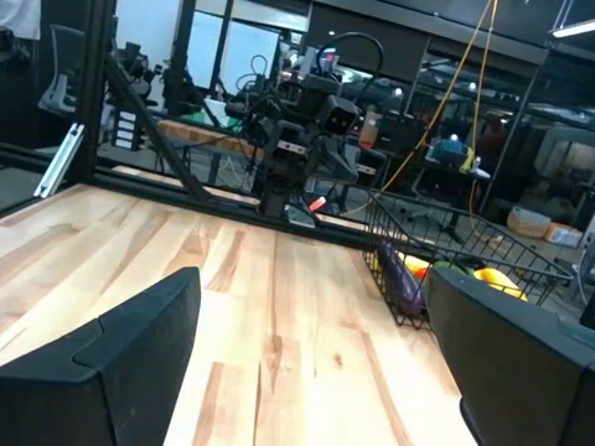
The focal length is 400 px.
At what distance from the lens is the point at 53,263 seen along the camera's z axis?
450 mm

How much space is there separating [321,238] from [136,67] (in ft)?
5.104

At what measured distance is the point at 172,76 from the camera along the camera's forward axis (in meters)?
2.056

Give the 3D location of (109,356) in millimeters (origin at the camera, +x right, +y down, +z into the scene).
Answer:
(-29, 21, 61)

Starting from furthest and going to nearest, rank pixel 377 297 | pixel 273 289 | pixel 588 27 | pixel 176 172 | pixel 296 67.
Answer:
pixel 588 27 > pixel 176 172 > pixel 296 67 > pixel 377 297 > pixel 273 289

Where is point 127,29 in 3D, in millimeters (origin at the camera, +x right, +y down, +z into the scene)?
(-1494, -1699, 3450)

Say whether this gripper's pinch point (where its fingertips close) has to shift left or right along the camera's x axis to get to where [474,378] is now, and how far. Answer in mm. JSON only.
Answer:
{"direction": "right", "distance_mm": 31}

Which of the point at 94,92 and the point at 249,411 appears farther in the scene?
the point at 94,92

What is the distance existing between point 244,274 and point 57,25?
3.846 metres

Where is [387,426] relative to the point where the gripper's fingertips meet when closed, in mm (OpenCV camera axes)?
(71, 159, 241)

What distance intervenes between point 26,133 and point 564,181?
585.9 centimetres

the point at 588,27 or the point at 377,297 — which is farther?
the point at 588,27

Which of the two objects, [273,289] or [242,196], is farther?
[242,196]

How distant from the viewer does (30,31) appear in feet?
10.596

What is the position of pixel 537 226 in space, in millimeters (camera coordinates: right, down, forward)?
(2958, 38, 5048)

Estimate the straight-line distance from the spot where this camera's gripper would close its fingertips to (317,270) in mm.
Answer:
528

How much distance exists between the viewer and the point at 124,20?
343.5 cm

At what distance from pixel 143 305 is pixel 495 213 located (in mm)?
5663

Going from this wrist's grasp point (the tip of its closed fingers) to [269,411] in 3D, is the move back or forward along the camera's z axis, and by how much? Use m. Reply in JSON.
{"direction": "forward", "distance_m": 0.219}

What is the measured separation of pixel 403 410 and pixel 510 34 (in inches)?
206.80

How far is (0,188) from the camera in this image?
60.8cm

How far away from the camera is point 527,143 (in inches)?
194.43

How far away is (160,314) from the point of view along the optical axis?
7.8cm

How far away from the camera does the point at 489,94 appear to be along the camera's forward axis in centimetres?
471.1

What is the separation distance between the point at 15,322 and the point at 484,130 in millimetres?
5225

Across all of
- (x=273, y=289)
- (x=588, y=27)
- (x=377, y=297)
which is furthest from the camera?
(x=588, y=27)

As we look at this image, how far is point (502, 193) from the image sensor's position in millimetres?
5097
